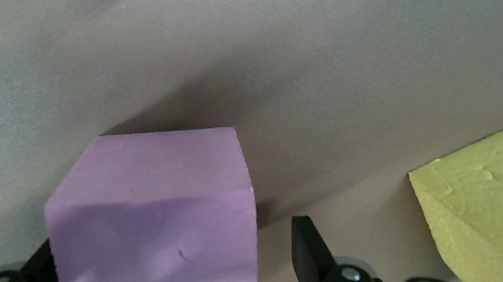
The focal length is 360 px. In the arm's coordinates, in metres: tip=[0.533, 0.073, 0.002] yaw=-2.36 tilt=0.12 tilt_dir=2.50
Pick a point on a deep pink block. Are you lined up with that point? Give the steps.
Deep pink block: at (151, 215)
Spot straight below the gripper: (188, 212)
Offset right in the picture ≈ -0.008 m
Offset up in the picture ≈ 0.037 m
Picture right, in the arm's axes = (cos(yaw), sin(yaw)) = (cos(-2.36), sin(-2.36)) = (-0.710, -0.704)
Picture up, in the arm's axes = (-sin(yaw), cos(yaw)) = (0.704, -0.710)
Move = offset right × picture right + offset up × picture up = -0.008 × (-0.710, -0.704) + 0.037 × (0.704, -0.710) = (0.032, -0.021) m
Goal = tip + move = (0.533, 0.073) + (0.032, -0.021) = (0.565, 0.052) m
Distance to move = √(0.032² + (-0.021)²) = 0.038 m
Lined up (within 0.02 m)? 0.038 ≥ 0.02, so no
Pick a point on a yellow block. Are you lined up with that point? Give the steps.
Yellow block: at (459, 187)
Spot straight below the gripper: (188, 212)
Offset right in the picture ≈ 0.117 m
Offset up in the picture ≈ 0.020 m
Picture right, in the arm's axes = (cos(yaw), sin(yaw)) = (cos(-2.36), sin(-2.36)) = (-0.710, -0.704)
Picture up, in the arm's axes = (-sin(yaw), cos(yaw)) = (0.704, -0.710)
Move = offset right × picture right + offset up × picture up = 0.117 × (-0.710, -0.704) + 0.020 × (0.704, -0.710) = (-0.069, -0.097) m
Goal = tip + move = (0.533, 0.073) + (-0.069, -0.097) = (0.464, -0.024) m
Distance to move = √((-0.069)² + (-0.097)²) = 0.119 m
Lined up (within 0.02 m)? 0.119 ≥ 0.02, so no
